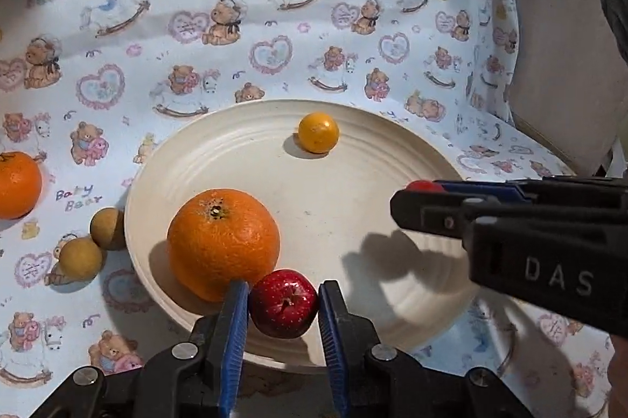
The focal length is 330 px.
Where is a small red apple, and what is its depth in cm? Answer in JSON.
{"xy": [284, 303], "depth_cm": 11.0}
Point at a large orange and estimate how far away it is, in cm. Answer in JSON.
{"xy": [223, 243], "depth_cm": 12.7}
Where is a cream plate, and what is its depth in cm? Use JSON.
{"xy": [395, 178], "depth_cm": 21.5}
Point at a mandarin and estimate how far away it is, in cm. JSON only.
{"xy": [9, 185], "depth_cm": 16.1}
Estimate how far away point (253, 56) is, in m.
0.237
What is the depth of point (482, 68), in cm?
34.6
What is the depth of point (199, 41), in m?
0.210
